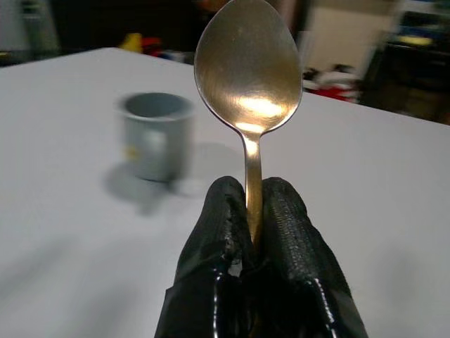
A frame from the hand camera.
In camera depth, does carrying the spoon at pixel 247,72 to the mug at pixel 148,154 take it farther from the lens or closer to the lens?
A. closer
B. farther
B
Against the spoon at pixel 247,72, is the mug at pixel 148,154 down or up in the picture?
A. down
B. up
A
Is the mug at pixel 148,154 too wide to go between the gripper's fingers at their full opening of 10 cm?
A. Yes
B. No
B
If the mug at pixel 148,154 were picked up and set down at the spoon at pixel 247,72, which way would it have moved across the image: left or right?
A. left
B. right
B
